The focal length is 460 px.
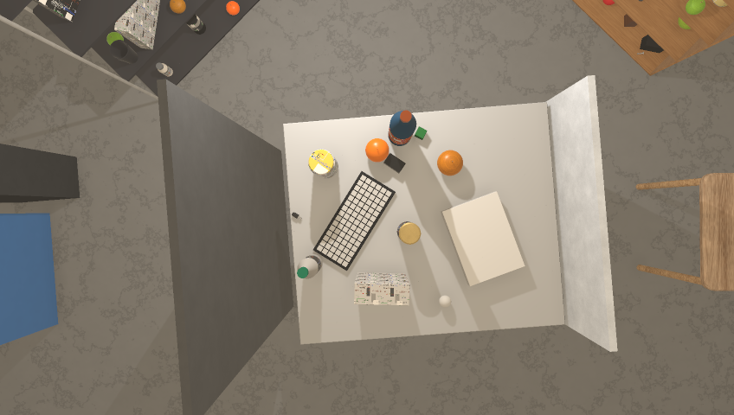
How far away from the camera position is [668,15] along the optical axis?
1984 mm

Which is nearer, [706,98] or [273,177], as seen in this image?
[273,177]

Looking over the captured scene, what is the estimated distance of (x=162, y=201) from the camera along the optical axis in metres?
2.22

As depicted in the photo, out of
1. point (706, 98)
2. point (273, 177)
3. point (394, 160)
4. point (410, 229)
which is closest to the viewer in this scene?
point (410, 229)

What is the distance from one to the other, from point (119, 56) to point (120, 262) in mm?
960

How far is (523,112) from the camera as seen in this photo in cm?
150.3

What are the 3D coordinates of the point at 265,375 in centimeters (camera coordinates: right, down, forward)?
(-48.4, 80.2, 221.1)

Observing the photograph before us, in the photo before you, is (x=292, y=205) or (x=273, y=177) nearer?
(x=292, y=205)

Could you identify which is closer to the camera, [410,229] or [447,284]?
[410,229]

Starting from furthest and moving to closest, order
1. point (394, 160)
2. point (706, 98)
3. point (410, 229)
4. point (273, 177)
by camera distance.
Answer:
1. point (706, 98)
2. point (273, 177)
3. point (394, 160)
4. point (410, 229)

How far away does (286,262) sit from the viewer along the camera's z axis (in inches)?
83.17

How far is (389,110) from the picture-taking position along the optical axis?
7.233ft

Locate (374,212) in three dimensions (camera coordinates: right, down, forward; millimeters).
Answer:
(24, 15, 1493)

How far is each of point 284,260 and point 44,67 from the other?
1.50 metres

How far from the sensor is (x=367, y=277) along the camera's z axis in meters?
1.39

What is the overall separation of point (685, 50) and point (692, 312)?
3.911 ft

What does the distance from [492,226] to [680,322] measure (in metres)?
1.38

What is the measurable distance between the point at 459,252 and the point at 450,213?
12.8 centimetres

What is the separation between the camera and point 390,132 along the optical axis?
4.496ft

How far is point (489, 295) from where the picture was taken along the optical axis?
1.50 m

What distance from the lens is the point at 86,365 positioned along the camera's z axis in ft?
7.30

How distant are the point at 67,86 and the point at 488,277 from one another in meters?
2.13

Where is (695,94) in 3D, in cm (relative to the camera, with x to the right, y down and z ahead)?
(154.4, -53.1, 218.1)
